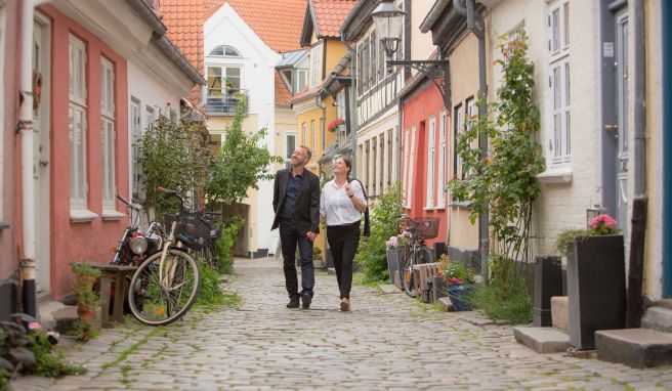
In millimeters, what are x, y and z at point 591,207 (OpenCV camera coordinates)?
(2183, 101, 10141)

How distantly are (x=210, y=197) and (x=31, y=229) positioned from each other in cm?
2681

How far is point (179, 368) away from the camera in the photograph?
25.7ft

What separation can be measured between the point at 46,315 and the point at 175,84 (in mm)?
11749

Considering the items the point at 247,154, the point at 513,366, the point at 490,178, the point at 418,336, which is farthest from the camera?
the point at 247,154

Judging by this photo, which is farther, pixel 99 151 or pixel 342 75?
pixel 342 75

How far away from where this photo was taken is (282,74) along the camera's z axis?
188ft

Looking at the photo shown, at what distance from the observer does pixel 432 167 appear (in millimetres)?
21172

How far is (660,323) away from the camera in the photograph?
8070 millimetres

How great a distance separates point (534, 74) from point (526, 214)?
146 centimetres

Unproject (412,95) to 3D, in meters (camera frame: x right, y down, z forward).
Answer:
(1.55, -2.03, 24.11)

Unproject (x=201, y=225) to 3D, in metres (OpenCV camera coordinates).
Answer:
(-1.29, 0.29, 11.38)

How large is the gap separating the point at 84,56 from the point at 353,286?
8.94 meters

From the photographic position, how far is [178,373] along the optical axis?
7.63 metres

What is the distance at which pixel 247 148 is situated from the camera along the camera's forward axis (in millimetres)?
35656

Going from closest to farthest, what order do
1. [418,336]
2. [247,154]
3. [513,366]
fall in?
[513,366] < [418,336] < [247,154]

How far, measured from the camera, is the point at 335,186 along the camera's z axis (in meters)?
13.5

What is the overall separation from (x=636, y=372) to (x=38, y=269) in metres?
5.49

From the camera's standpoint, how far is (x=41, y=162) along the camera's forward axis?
10.5m

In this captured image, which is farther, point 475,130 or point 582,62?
point 475,130

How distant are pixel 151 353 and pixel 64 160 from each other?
301 centimetres

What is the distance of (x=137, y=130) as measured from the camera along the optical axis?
54.6 ft

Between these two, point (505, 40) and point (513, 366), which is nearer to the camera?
point (513, 366)
